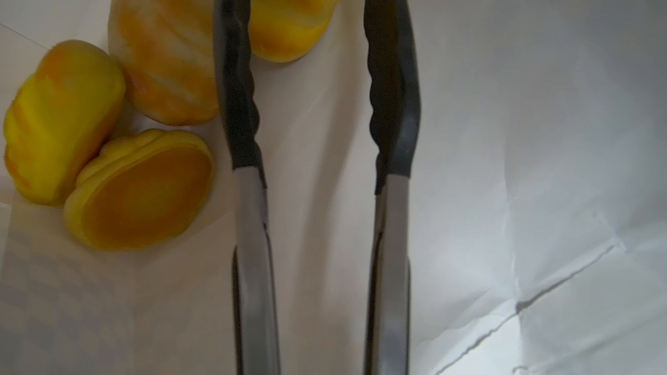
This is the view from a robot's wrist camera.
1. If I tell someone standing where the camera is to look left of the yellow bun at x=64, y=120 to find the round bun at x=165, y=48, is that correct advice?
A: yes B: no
B: no
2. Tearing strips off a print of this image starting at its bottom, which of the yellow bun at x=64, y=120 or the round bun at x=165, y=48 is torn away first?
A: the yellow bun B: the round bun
A: the yellow bun
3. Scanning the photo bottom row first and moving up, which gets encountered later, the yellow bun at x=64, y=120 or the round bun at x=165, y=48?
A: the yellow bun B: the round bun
B: the round bun
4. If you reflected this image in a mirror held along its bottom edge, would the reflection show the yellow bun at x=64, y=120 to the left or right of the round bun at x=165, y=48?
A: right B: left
B: left
